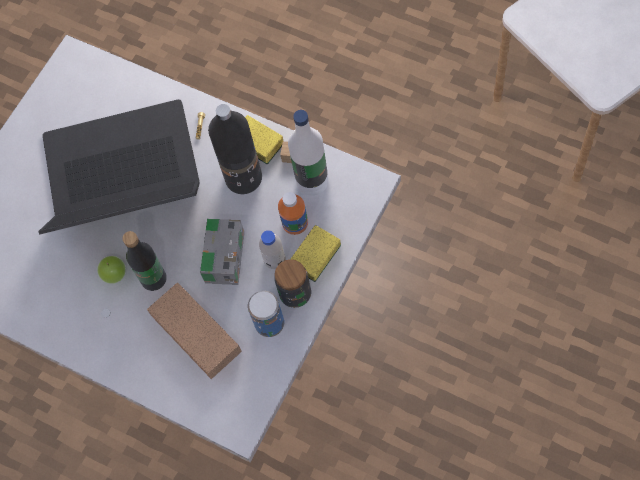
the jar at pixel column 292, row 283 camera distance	7.6 feet
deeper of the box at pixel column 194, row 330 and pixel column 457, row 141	pixel column 457, row 141
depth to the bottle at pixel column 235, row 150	7.7 feet
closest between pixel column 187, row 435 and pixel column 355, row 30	pixel column 187, row 435
